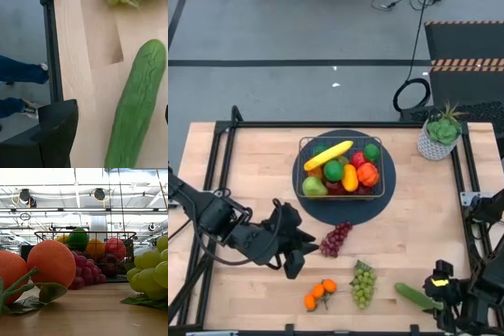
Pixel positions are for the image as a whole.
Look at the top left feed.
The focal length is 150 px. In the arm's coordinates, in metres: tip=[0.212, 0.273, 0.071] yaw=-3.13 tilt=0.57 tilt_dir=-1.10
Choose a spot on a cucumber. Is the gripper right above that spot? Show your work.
Cucumber: at (136, 102)
Spot straight below the gripper: (129, 109)
Error right in the picture ~ 0.008 m
Error up in the picture ~ 0.007 m
Picture right, in the arm's axes = (cos(yaw), sin(yaw)) = (cos(-3.13), sin(-3.13)) = (-1.000, -0.012)
Picture up, in the arm's axes = (-sin(yaw), cos(yaw)) = (0.012, -1.000)
Move = error right * picture right + error up * picture up = 0.008 * (-1.000, -0.012) + 0.007 * (0.012, -1.000) = (-0.008, -0.007) m
Target = tip + move = (0.212, 0.273) + (-0.008, -0.007) = (0.204, 0.266) m
Length of the move = sqrt((-0.008)**2 + (-0.007)**2) = 0.011 m
Lined up (within 0.02 m)? 0.011 < 0.02, so yes
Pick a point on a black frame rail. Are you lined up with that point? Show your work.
Black frame rail: at (51, 46)
Spot straight below the gripper: (129, 109)
Error right in the picture ~ -0.123 m
Error up in the picture ~ 0.092 m
Picture right, in the arm's axes = (cos(yaw), sin(yaw)) = (cos(-3.13), sin(-3.13)) = (-1.000, -0.012)
Picture up, in the arm's axes = (-sin(yaw), cos(yaw)) = (0.012, -1.000)
Move = error right * picture right + error up * picture up = -0.123 * (-1.000, -0.012) + 0.092 * (0.012, -1.000) = (0.124, -0.091) m
Target = tip + move = (0.212, 0.273) + (0.124, -0.091) = (0.336, 0.182) m
Length of the move = sqrt(0.124**2 + (-0.091)**2) = 0.154 m
Lined up (within 0.02 m)? 0.154 >= 0.02, so no
